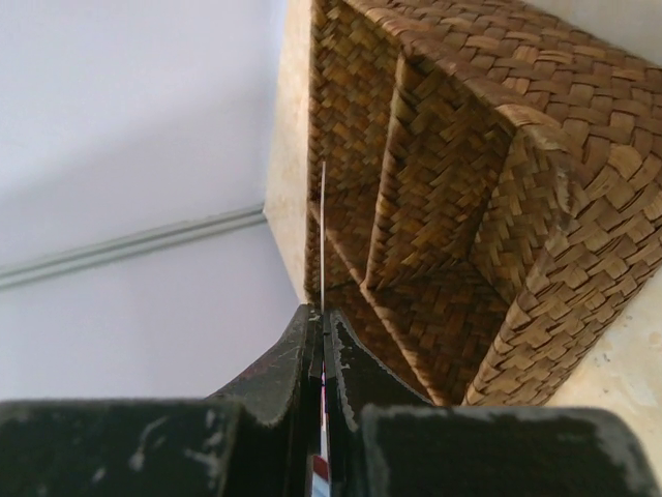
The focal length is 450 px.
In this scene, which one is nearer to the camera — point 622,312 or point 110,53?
point 622,312

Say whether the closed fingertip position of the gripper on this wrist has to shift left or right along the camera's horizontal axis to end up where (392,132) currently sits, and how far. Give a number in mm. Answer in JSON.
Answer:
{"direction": "right", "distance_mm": 30}

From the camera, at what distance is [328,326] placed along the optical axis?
0.119m

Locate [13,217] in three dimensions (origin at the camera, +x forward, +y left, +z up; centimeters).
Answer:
(65.1, 46.4, 4.5)

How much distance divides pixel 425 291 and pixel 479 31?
0.154 meters

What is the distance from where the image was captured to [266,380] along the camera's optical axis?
0.274 ft

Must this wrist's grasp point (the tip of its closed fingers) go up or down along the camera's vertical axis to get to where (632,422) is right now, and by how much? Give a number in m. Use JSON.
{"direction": "down", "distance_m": 0.064}

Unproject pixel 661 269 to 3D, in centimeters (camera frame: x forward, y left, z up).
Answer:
(18.2, -13.7, -0.9)

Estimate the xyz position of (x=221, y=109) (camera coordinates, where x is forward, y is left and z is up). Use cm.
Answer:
(61.9, 15.1, 19.2)

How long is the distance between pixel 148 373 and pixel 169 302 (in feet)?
0.408

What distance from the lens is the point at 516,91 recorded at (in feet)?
0.459

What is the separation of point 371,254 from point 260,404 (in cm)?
18.5

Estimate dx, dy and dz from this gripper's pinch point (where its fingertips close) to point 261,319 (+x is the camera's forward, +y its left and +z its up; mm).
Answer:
(656, 123, -106)

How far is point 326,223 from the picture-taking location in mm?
317

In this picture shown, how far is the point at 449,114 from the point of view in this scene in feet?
0.677

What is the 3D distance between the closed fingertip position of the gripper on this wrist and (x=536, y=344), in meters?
0.094

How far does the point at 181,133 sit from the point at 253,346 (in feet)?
1.224

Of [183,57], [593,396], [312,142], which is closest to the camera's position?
[593,396]

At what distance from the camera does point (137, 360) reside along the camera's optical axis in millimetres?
735

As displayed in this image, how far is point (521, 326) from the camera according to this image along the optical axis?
16.4 centimetres

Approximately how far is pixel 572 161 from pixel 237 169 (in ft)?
2.218

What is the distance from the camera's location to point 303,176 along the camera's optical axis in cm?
58.3

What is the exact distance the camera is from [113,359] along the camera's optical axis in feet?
2.396

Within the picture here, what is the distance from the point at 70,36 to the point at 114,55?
0.046 m

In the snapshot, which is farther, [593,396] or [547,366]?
[593,396]

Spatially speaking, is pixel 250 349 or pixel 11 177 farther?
pixel 250 349

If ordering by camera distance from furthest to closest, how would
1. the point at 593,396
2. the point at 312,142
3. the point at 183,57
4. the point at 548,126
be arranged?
1. the point at 183,57
2. the point at 312,142
3. the point at 593,396
4. the point at 548,126
